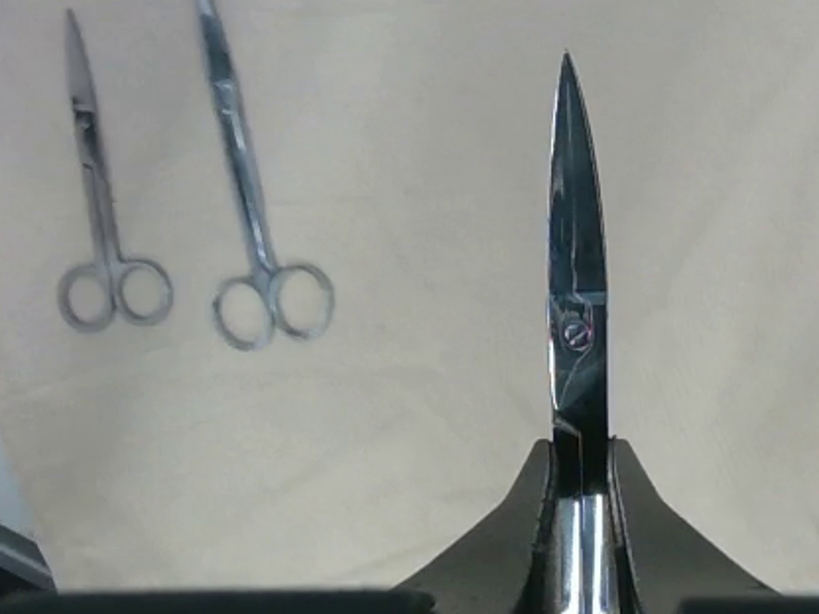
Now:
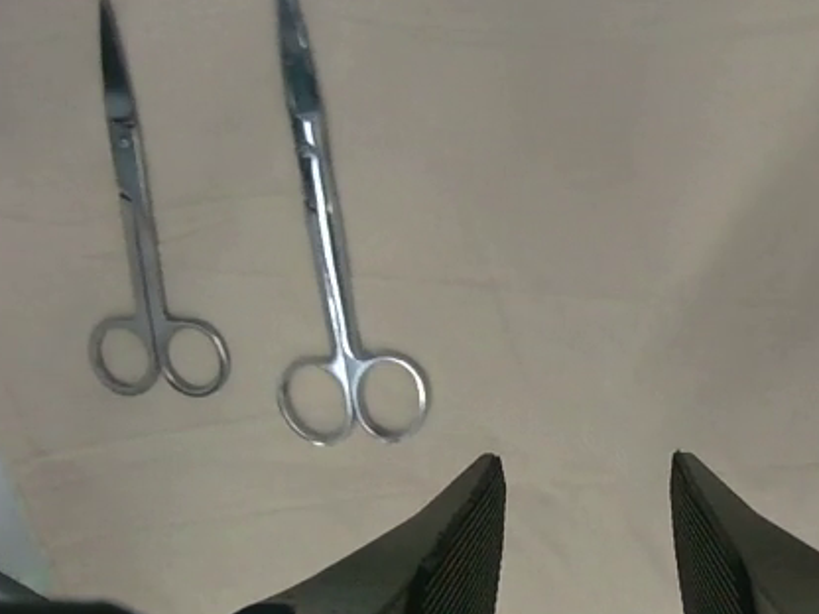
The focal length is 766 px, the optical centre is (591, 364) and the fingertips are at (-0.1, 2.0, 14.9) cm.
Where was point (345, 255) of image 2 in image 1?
[260, 190]
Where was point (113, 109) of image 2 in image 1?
[77, 101]
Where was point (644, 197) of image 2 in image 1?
[486, 113]
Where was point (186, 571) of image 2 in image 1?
[137, 486]
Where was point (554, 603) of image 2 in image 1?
[446, 468]
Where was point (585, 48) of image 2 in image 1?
[427, 8]
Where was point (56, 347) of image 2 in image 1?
[31, 298]
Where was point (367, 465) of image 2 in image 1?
[285, 364]
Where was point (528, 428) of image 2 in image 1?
[412, 313]
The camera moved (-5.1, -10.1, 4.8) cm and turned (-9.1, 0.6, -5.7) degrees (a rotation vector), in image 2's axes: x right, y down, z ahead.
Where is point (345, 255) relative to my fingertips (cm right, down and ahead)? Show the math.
In image 1: (260, 190)
Lens distortion: small
With the camera's turn undone = (260, 190) rotated by (9.1, -0.6, 5.7) degrees = (258, 20)
Disparity in y = 20 - 255 = -235 px
Pixels from centre = 20 - 364 = -344 px
Depth = (focal length * move down - pixels from centre * move ahead) / disparity = (766 * (-10.1) - (-344) * 4.8) / (-235) = (-7736.6 - (-1651.2)) / (-235) = -6085.4 / (-235) = 25.9 cm
Right of the camera = (x - centre x) * depth / focal length = (345 - 591) * 25.9 / 766 = -8.3 cm
Down from the camera = (y - centre y) * depth / focal length = (255 - 364) * 25.9 / 766 = -3.7 cm
From the fingertips = (right, down, depth) - fingertips = (-8.3, -3.7, 25.9) - (-0.1, 2.0, 14.9) = (-8.2, -5.7, 11.0) cm
Between the fingers? no
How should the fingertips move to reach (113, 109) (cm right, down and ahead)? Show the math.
In image 1: (77, 101)
Lens distortion: small
With the camera's turn undone = (77, 101) rotated by (9.1, -0.6, 5.7) degrees = (62, -103)
Disparity in y = -103 - 109 = -212 px
Pixels from centre = -103 - 364 = -467 px
Depth = (focal length * move down - pixels from centre * move ahead) / disparity = (766 * (-10.1) - (-467) * 4.8) / (-212) = (-7736.6 - (-2241.6)) / (-212) = -5495 / (-212) = 25.9 cm
Right of the camera: about -16.5 cm
Down from the camera: about -8.8 cm
From the fingertips = (right, down, depth) - fingertips = (-16.5, -8.8, 25.9) - (-0.1, 2.0, 14.9) = (-16.4, -10.8, 11.0) cm
Between the fingers? no
